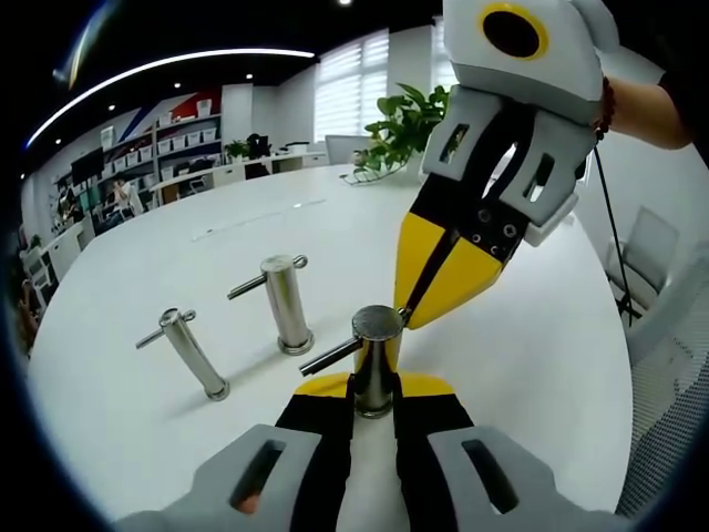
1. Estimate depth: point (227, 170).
2.231 m.
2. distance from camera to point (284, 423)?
0.061 m.
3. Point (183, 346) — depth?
0.084 m.
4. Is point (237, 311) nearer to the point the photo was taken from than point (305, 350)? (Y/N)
N.
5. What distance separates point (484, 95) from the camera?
0.084 m.
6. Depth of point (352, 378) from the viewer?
0.098 m.
